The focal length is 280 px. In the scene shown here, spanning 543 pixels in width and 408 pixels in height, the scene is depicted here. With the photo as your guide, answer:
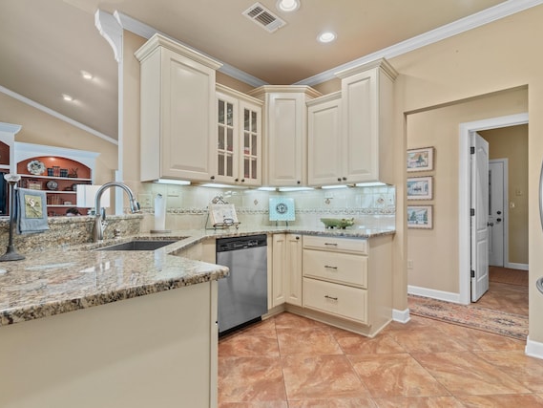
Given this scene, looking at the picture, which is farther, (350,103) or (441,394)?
(350,103)

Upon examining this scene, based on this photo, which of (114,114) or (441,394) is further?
(114,114)

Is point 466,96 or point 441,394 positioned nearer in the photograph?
point 441,394

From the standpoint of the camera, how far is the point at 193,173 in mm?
2512

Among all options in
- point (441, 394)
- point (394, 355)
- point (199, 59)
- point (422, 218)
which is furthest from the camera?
point (422, 218)

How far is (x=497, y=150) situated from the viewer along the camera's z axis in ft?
17.4

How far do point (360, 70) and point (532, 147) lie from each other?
5.02 feet

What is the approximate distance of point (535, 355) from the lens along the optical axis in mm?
2104

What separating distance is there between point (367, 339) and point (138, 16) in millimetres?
3365

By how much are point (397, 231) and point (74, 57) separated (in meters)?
3.95

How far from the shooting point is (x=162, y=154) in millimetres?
2303

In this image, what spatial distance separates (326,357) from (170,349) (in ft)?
5.44

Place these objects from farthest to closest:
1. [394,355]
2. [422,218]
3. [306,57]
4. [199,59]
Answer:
1. [422,218]
2. [306,57]
3. [199,59]
4. [394,355]

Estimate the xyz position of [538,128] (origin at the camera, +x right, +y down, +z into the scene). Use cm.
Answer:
(200, -56, 212)

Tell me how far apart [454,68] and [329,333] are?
8.61ft

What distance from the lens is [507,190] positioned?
17.1 feet

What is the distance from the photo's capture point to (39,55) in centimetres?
319

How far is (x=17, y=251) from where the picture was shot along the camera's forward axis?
1.28 meters

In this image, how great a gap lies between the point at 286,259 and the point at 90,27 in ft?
9.41

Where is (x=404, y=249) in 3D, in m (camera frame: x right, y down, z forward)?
(1.32, 0.46, 2.81)

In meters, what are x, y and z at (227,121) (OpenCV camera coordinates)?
(-0.45, -0.85, 2.90)

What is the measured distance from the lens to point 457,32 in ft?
8.22

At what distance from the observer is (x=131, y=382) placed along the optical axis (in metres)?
0.74
